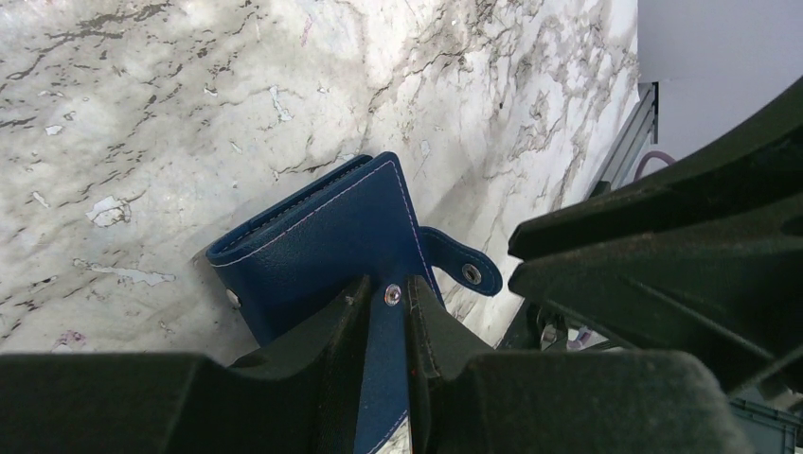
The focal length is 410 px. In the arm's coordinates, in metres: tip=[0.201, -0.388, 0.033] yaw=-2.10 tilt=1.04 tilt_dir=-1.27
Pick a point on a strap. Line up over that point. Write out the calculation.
Strap: pixel (461, 260)
Going straight down, the gripper lands at: (341, 271)
Gap right in the picture ≈ 0.032 m
Gap up in the picture ≈ 0.005 m
Picture right, in the arm's axes = (cos(yaw), sin(yaw)) = (cos(-2.10), sin(-2.10)) = (-0.505, -0.863)
Picture up, in the arm's axes = (-sin(yaw), cos(yaw)) = (0.863, -0.505)
Move = gap right × picture right + gap up × picture up = 0.032 × (-0.505, -0.863) + 0.005 × (0.863, -0.505) = (-0.012, -0.030) m
Target = tip + move = (0.201, -0.388) + (-0.012, -0.030) = (0.189, -0.418) m
Distance to move = √((-0.012)² + (-0.030)²) = 0.032 m
Lined up before the move (within 0.02 m)? 0.032 ≥ 0.02, so no
